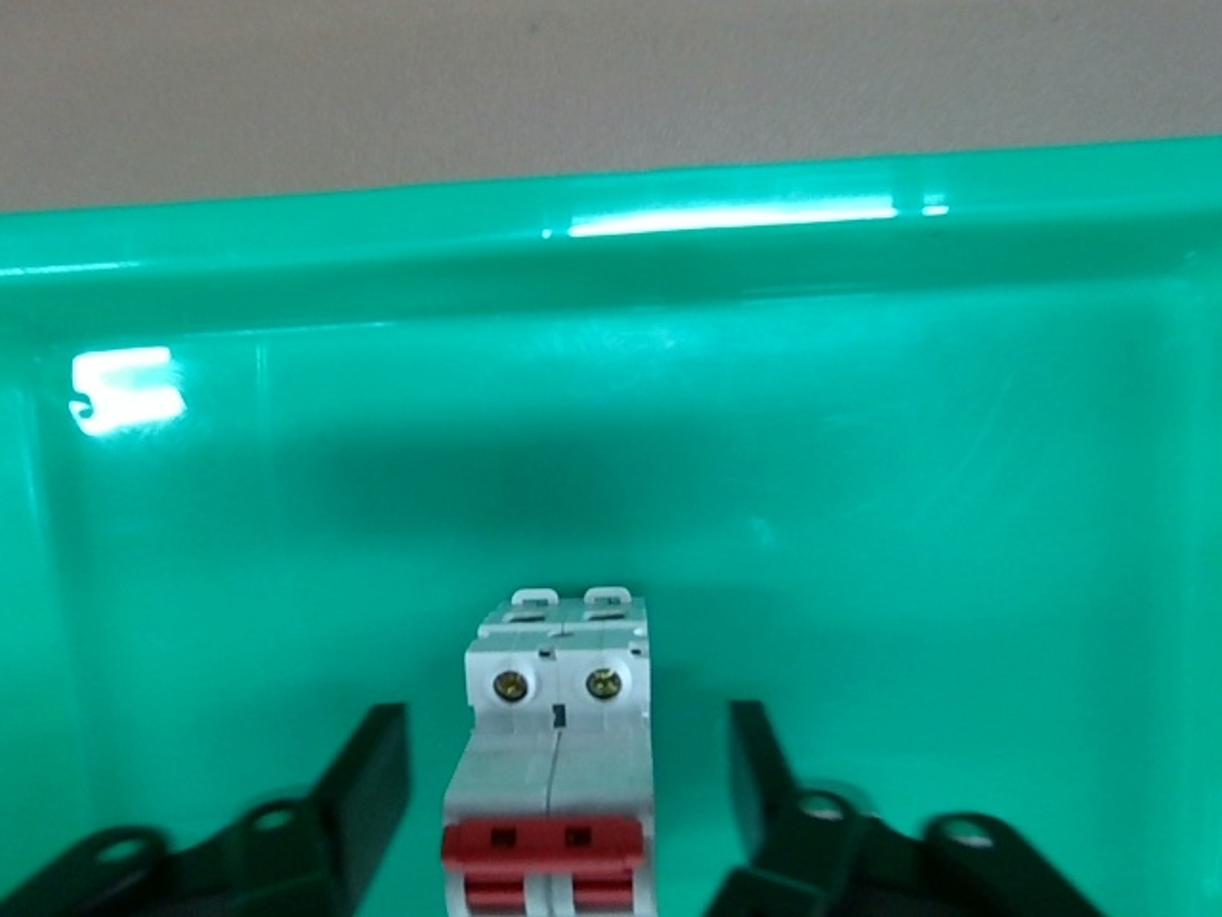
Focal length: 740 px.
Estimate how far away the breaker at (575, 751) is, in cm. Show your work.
Real span ~ 3.4 cm
Edge pixels: (464, 751), (652, 751)
Apparent span = 652 - 464 = 188 px
Distance from the camera = focal length * real span / apparent span = 740 * 3.4 / 188 = 13.4 cm
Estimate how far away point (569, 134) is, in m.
0.168
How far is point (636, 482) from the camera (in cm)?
17.6
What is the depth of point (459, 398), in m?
0.175
